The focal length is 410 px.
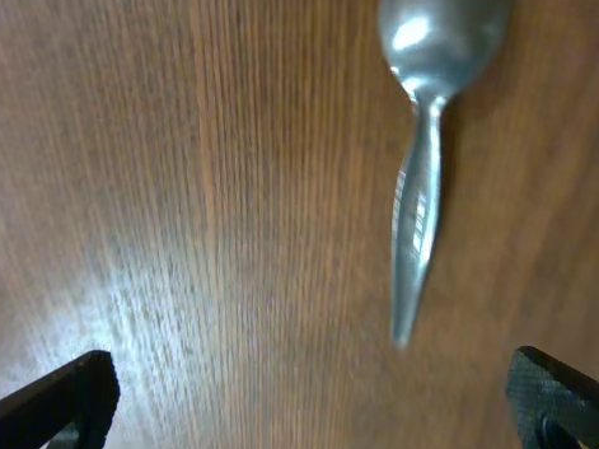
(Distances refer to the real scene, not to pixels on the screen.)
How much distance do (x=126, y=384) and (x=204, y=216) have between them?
0.284 ft

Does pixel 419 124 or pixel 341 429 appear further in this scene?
pixel 341 429

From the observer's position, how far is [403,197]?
5.01 inches

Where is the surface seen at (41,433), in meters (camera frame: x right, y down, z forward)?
(-0.044, 0.036, 0.072)

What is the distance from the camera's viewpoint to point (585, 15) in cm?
10.3

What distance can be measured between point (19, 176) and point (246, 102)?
0.257 ft

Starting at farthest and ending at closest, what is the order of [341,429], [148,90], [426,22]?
[341,429] > [148,90] > [426,22]

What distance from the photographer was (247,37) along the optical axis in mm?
112

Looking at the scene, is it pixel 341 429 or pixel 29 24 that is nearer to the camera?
pixel 29 24

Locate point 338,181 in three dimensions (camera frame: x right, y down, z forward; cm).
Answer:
(1.2, -1.3, 12.7)

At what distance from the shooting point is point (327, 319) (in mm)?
150

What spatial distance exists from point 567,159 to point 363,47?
69 millimetres

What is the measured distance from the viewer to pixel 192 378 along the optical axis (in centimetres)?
16.7

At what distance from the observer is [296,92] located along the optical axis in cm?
11.7

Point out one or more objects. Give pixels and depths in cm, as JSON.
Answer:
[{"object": "metal spoon", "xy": [422, 148], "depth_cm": 12.0}]

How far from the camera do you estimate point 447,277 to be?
0.455ft

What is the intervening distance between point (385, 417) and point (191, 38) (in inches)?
6.16

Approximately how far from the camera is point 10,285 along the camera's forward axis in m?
0.154
